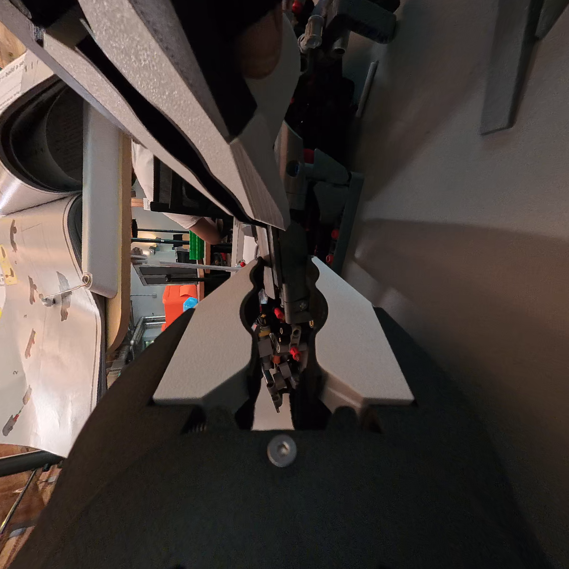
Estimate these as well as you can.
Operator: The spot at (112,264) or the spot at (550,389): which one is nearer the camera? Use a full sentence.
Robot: In the depth comparison of the spot at (112,264) and the spot at (550,389), the closer one is the spot at (550,389).
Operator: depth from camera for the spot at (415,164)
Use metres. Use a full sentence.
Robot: From the viewpoint of this photo, the spot at (415,164) is 0.11 meters away.
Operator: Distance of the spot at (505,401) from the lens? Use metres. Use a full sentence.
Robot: The spot at (505,401) is at a depth of 0.08 meters.
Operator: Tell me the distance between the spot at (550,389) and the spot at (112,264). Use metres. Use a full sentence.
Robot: The segment joining the spot at (550,389) and the spot at (112,264) has a length of 0.29 meters.
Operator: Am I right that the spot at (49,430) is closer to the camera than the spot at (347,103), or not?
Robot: nope
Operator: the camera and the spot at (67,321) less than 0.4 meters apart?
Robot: yep
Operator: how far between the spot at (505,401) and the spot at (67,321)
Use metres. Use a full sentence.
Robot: The spot at (67,321) lies at a distance from the spot at (505,401) of about 0.34 meters.
